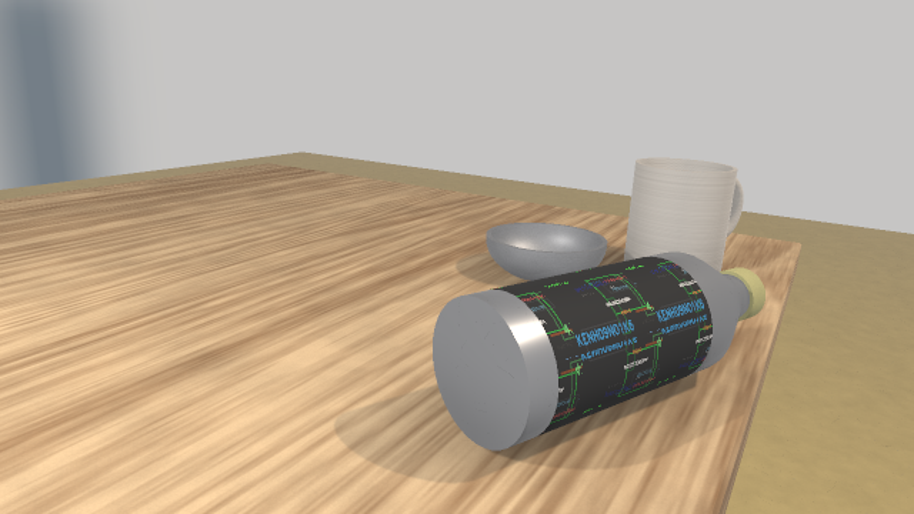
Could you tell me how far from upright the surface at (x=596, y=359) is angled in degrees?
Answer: 17 degrees
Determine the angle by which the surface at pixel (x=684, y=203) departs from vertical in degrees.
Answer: 0 degrees
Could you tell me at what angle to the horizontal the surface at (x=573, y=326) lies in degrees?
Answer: 46 degrees
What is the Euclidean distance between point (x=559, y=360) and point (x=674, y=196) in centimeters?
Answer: 28.3 cm
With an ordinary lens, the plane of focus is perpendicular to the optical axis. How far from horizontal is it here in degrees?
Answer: 74 degrees
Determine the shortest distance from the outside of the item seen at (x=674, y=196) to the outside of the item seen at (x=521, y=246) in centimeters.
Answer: 2.9 cm
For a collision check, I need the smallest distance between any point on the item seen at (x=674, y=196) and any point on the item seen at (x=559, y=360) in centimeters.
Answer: 11.0 cm
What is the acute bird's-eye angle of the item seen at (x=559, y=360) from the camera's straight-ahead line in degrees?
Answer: 53 degrees
